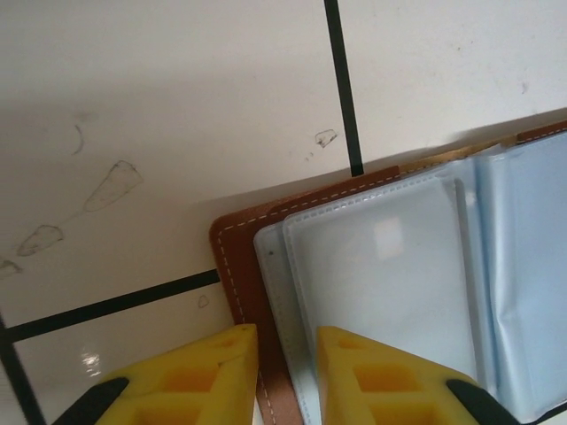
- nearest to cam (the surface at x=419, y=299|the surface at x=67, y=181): the surface at x=67, y=181
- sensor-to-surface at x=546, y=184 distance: 109 millimetres
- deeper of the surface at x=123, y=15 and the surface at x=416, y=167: the surface at x=416, y=167
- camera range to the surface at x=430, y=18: 101 millimetres
